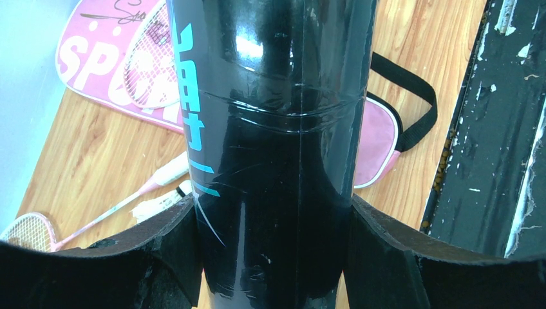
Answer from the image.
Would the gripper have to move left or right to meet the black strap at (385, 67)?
right
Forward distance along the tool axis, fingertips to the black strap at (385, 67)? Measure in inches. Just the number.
7.9
